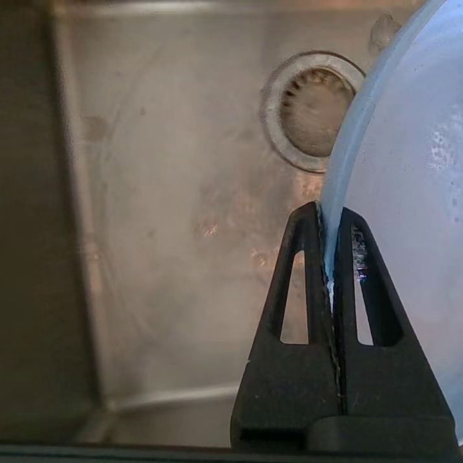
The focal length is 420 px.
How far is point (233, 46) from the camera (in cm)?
32.1
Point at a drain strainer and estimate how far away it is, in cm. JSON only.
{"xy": [315, 82], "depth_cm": 33.6}
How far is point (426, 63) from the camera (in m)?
0.159
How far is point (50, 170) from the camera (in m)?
0.305
